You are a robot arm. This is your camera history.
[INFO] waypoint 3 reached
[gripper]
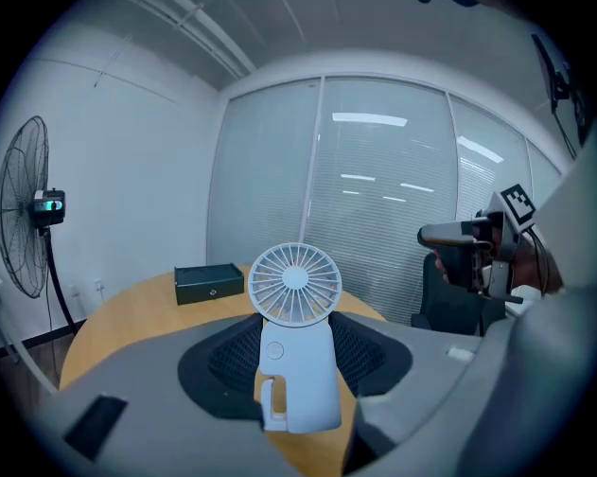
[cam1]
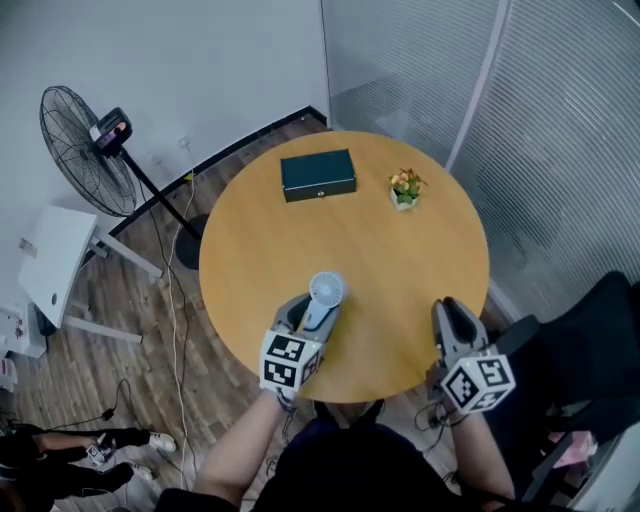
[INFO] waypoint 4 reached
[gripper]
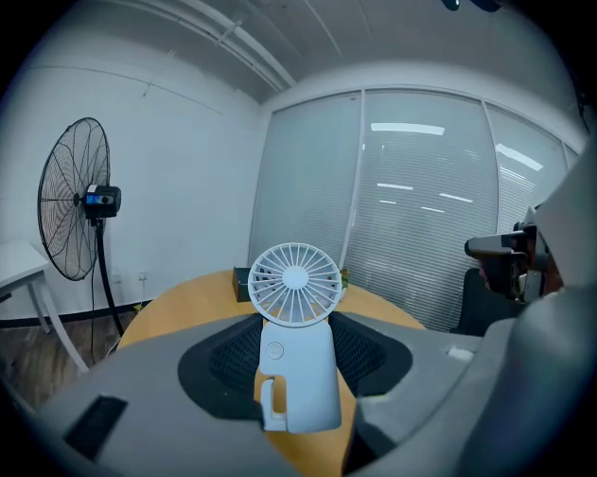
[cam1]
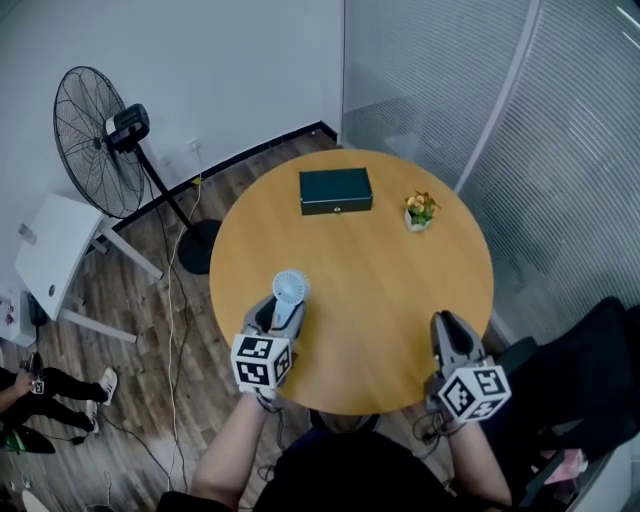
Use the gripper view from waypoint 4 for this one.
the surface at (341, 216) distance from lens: 113.2 cm
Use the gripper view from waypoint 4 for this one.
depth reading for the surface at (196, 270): 134.9 cm
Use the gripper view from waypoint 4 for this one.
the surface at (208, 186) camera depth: 131.3 cm
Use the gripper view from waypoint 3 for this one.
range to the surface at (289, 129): 107.8 cm
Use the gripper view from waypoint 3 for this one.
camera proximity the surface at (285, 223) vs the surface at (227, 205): the surface at (285, 223)
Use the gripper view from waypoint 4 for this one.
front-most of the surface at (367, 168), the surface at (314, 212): the surface at (367, 168)
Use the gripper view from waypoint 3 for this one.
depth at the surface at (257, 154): 119.7 cm
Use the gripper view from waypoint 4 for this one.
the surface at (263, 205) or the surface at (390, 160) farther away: the surface at (263, 205)
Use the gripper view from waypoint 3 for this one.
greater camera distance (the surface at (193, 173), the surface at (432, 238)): the surface at (193, 173)
